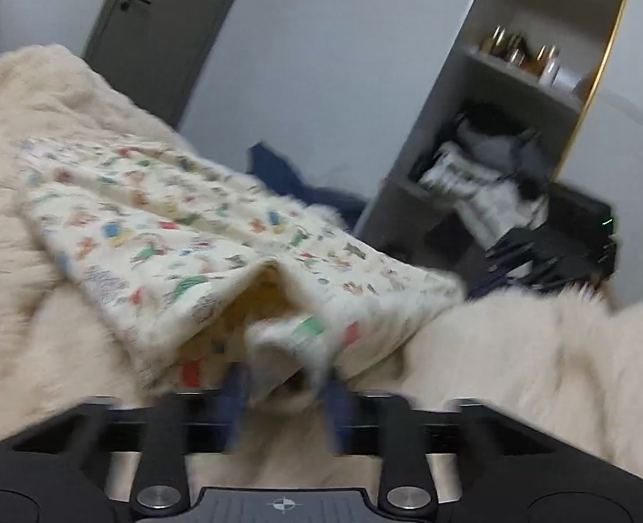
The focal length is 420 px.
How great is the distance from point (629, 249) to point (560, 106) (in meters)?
0.59

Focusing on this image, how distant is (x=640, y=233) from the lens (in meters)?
1.09

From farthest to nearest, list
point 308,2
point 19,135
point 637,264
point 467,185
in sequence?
point 308,2, point 467,185, point 637,264, point 19,135

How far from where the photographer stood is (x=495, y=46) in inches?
57.23

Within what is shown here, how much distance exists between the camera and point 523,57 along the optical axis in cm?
141.8

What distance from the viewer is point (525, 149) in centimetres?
147.1

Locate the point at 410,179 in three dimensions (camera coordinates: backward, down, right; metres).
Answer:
(-1.629, -0.324, 0.352)

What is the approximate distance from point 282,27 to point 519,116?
1539mm

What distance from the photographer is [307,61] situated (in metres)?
2.25

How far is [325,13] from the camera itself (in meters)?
2.17

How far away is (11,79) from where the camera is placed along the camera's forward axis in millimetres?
580

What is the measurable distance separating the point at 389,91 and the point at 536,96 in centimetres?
81.9

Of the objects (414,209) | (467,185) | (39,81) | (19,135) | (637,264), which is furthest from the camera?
(414,209)

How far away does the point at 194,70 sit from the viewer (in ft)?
8.37

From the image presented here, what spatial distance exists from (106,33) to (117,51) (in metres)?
0.14

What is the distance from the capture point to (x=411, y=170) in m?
1.62

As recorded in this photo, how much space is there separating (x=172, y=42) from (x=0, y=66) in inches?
77.70

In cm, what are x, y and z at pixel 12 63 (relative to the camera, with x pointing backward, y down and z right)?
(-59.4, -39.9, -58.8)

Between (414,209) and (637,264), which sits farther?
(414,209)

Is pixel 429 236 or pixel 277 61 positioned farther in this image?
pixel 277 61

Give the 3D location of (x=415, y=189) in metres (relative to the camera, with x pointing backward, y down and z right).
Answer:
(-1.620, -0.281, 0.371)

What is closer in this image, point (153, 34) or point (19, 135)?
point (19, 135)

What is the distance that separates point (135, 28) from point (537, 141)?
216.7cm
